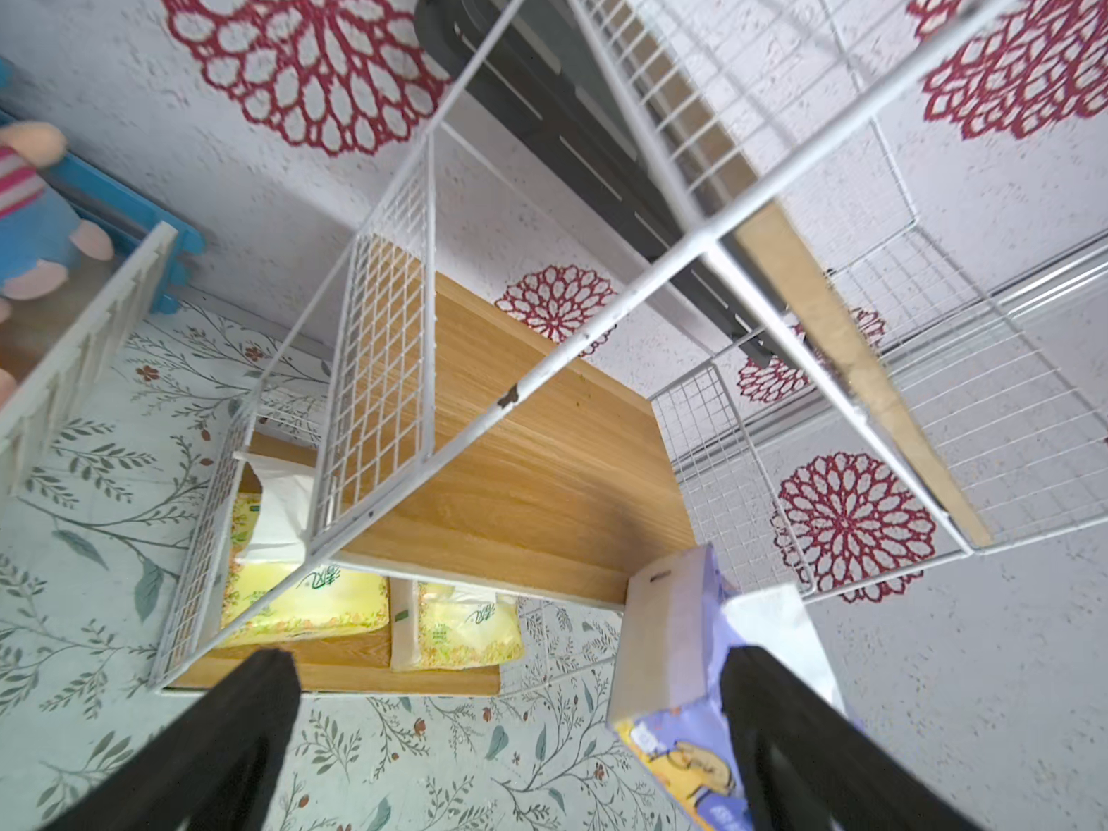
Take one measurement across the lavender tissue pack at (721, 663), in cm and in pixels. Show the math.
Physical size ≈ 9.8 cm
Opposite edges: (645, 764), (783, 584)
Size in pixels = √((783 - 645)² + (764 - 584)²) = 227 px
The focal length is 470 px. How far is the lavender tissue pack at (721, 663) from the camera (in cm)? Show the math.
Depth = focal length · physical size / size in pixels = 470 · 9.8 / 227 = 20.3 cm
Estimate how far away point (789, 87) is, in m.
0.398
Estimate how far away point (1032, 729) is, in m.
0.539
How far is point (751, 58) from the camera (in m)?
0.378
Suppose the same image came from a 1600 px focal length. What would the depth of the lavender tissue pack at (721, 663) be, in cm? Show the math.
Depth = focal length · physical size / size in pixels = 1600 · 9.8 / 227 = 69.1 cm
